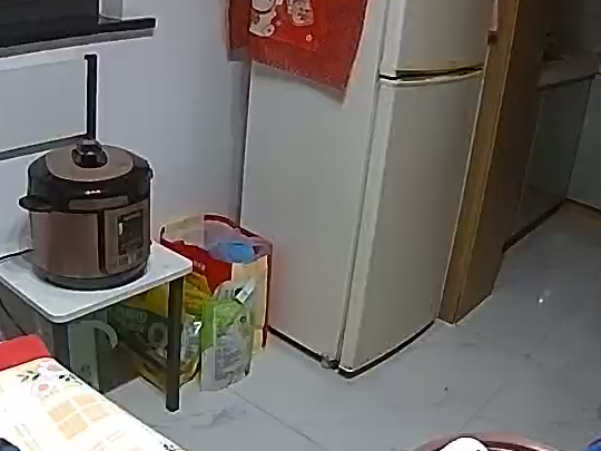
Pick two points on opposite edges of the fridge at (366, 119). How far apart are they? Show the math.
True span ≈ 64.6 cm
Edge pixels: (248, 99), (472, 137)
Span in the image = √((472 − 248)² + (137 − 99)²) = 227 px
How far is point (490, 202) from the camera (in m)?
2.15
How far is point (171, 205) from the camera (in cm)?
200.7
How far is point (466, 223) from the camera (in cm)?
212.1
